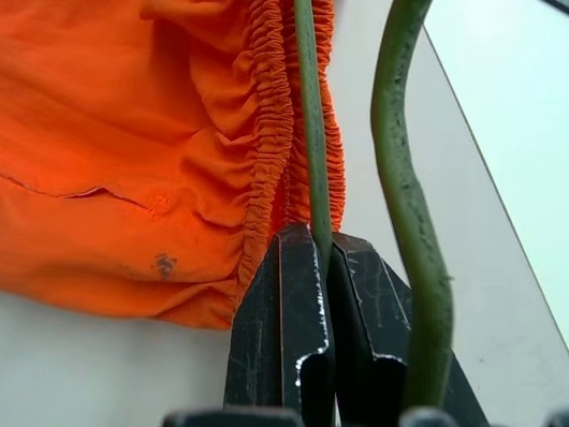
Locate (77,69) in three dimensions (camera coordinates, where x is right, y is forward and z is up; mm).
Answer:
(-102, 209, 71)

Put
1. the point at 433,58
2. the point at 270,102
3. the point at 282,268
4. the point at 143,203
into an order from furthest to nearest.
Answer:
the point at 433,58 → the point at 143,203 → the point at 270,102 → the point at 282,268

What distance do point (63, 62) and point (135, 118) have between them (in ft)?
0.21

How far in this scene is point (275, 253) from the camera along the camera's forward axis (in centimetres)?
7.5

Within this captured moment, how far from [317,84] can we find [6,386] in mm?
171

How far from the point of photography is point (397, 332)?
0.197ft

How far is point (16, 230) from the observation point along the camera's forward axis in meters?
0.15

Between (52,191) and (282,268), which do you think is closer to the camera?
(282,268)

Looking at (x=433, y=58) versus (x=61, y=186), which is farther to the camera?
(x=433, y=58)

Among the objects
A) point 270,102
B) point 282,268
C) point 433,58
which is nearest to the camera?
point 282,268

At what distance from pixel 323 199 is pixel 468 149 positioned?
26.0 centimetres

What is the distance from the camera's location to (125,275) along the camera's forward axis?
0.14 m

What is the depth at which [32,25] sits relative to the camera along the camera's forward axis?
21.4 centimetres

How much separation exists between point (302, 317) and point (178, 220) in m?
0.10

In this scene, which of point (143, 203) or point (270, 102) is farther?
point (143, 203)

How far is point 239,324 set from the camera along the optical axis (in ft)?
0.21

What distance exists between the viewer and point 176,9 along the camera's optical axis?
14.3 cm

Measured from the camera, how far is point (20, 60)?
0.20 metres

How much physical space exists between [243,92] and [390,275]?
79mm

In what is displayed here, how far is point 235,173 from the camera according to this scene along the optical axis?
13.9 centimetres

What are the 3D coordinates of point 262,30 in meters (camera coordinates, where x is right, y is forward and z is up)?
(-0.006, 0.116, 0.050)

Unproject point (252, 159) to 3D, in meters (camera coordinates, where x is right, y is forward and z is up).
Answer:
(-0.010, 0.132, 0.017)

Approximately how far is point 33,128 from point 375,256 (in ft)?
0.58
